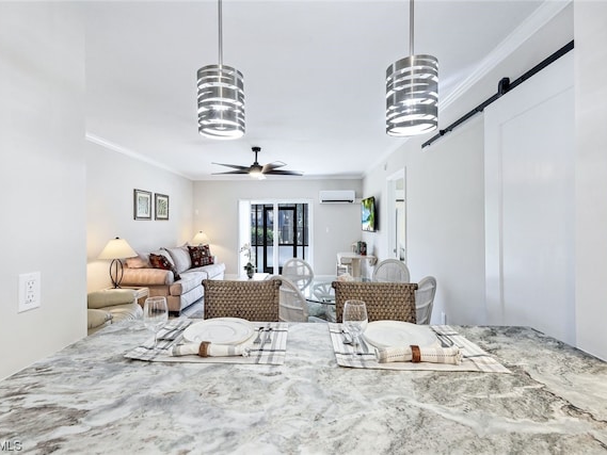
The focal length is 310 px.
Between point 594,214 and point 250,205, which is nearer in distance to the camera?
point 594,214

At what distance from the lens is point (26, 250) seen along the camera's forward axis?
101 centimetres

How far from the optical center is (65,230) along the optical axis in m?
1.20

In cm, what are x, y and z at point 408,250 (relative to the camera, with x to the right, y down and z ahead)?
(137, 31, 417)

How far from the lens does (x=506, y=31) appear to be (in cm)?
193

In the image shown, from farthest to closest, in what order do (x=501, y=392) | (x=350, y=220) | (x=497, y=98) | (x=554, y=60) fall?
(x=350, y=220), (x=497, y=98), (x=554, y=60), (x=501, y=392)

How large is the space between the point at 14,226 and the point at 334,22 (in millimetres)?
1820

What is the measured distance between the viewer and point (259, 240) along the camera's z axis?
7.87 meters

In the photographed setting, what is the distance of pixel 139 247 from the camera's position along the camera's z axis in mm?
5244

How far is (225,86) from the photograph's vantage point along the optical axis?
45.5 inches

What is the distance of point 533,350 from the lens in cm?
113

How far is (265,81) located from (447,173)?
5.98 ft

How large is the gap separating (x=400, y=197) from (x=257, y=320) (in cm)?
400

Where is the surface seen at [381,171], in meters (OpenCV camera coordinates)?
(1.38, -1.01, 5.64)

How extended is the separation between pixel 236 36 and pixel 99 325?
2.35 m

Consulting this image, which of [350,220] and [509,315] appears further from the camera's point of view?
[350,220]

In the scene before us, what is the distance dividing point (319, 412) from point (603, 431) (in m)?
0.60

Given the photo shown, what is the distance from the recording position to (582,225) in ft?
3.73

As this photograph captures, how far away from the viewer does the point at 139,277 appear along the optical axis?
442 cm

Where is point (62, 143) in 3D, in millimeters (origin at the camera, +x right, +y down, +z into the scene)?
(-951, -332, 1191)

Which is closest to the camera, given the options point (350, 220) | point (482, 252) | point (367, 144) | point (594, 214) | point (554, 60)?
point (594, 214)

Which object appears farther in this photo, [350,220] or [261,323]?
[350,220]

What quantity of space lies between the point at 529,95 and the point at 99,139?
4.69 m
